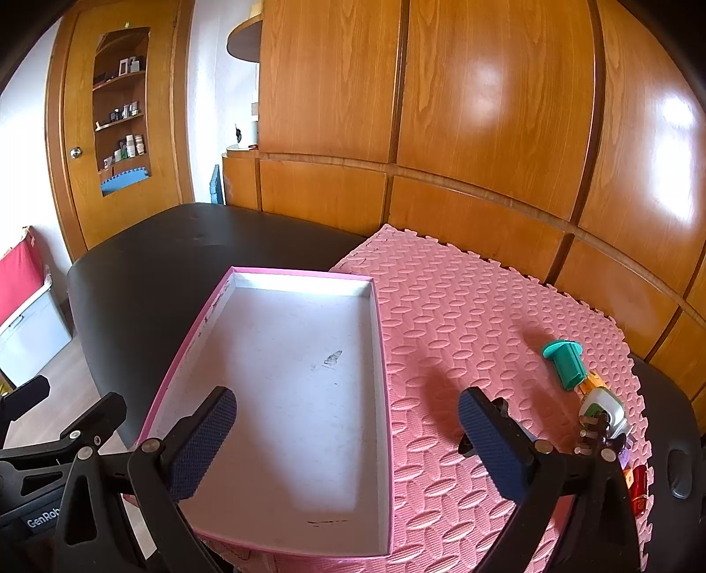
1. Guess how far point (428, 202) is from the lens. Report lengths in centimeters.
50.0
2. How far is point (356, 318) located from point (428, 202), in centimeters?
32.6
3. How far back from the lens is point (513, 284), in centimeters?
42.3
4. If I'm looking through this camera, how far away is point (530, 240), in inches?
16.9
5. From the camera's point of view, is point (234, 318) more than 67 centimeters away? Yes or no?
no
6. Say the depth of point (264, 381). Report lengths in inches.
9.5
